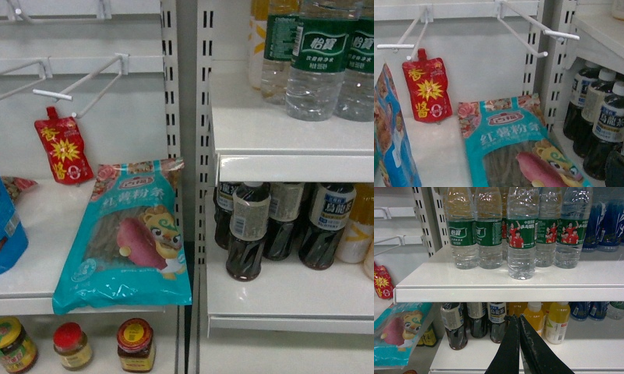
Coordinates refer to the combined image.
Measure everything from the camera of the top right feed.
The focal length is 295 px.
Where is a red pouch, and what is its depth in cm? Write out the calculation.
Pixel: (427, 90)
Edge pixels: (420, 50), (436, 121)
Apparent size = sqrt((436 - 420)**2 + (121 - 50)**2) = 73 px
Actual size ~ 17.4 cm
Distance = focal length * actual size / apparent size = 295 * 17.4 / 73 = 70.3 cm
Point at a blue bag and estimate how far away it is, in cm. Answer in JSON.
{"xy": [392, 142], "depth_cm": 40.5}
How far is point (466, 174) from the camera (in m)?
0.560
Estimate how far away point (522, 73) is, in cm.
71.4
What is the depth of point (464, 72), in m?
0.697
